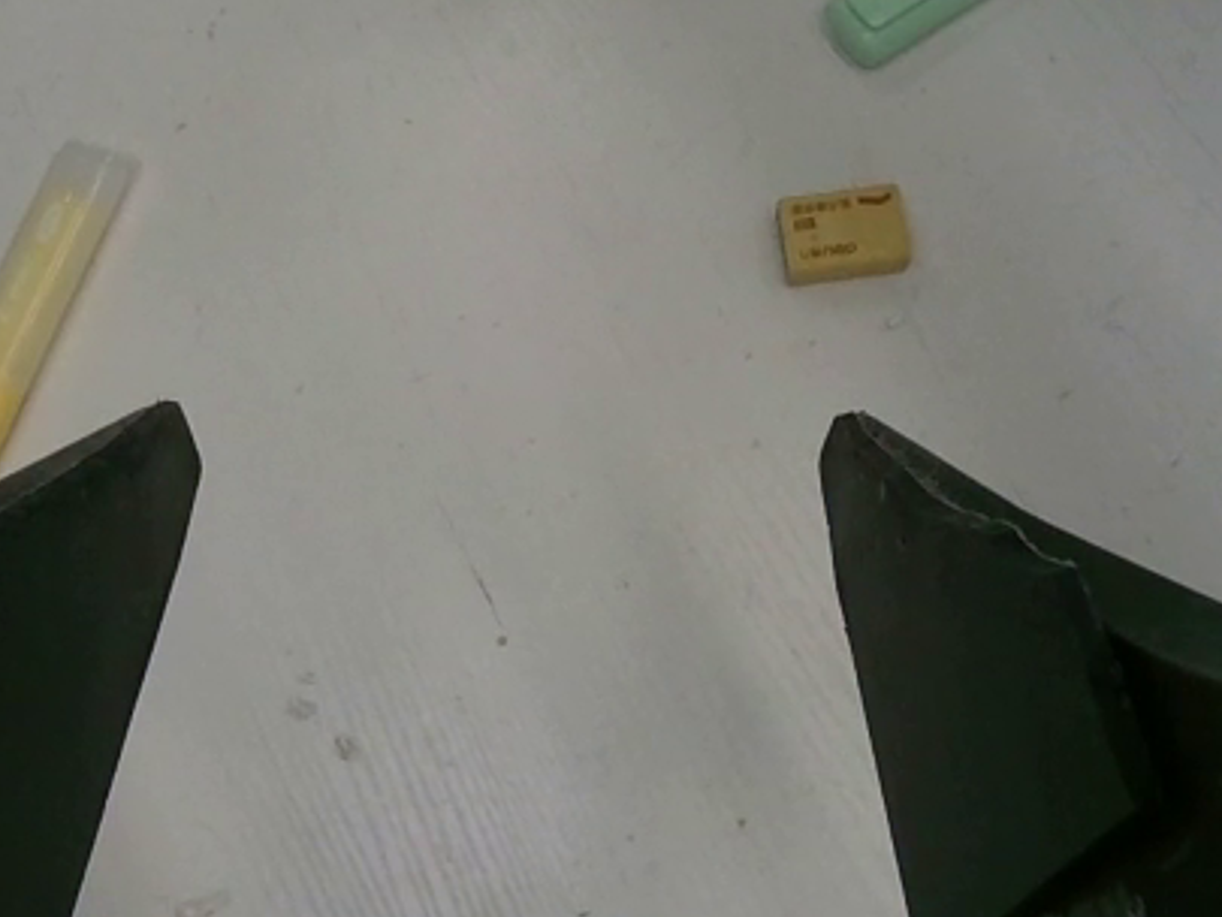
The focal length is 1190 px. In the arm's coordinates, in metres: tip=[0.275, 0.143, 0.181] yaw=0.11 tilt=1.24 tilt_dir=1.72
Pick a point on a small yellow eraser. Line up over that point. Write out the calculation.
Small yellow eraser: at (840, 233)
Where the gripper would land: (602, 597)
Gap right in the image ≈ 0.066 m
Gap up in the image ≈ 0.092 m
Image right, in the arm's axes = (cos(yaw), sin(yaw)) = (cos(0.11), sin(0.11)) = (0.994, 0.110)
Image up, in the arm's axes = (-sin(yaw), cos(yaw)) = (-0.110, 0.994)
Move = gap right × image right + gap up × image up = 0.066 × (0.994, 0.110) + 0.092 × (-0.110, 0.994) = (0.055, 0.099) m
Goal = tip + move = (0.275, 0.143) + (0.055, 0.099) = (0.330, 0.242) m
Length of the move = √(0.055² + 0.099²) = 0.113 m
Already lined up (within 0.02 m)? 0.113 ≥ 0.02, so no
